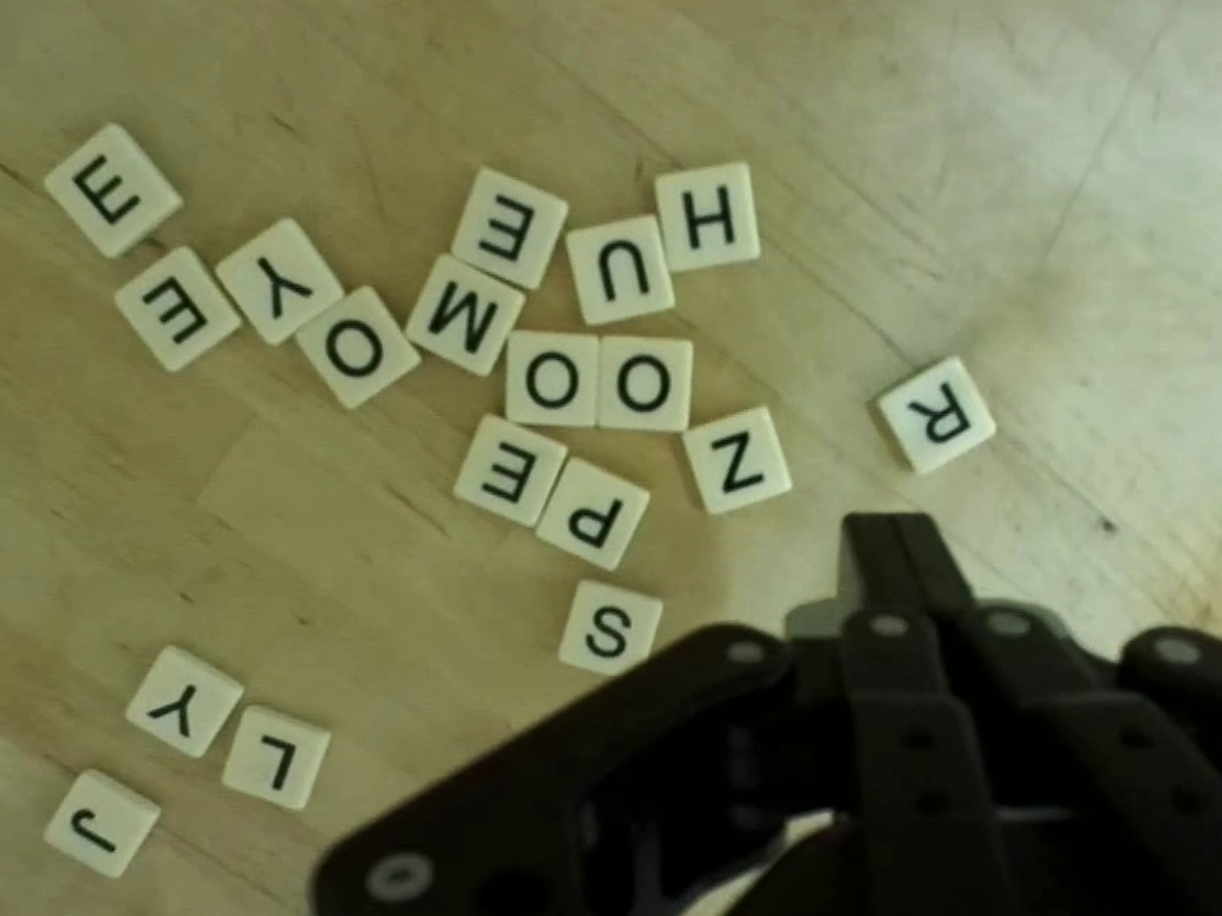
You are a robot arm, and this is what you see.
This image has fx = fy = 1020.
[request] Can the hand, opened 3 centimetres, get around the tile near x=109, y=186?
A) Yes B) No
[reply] A) Yes
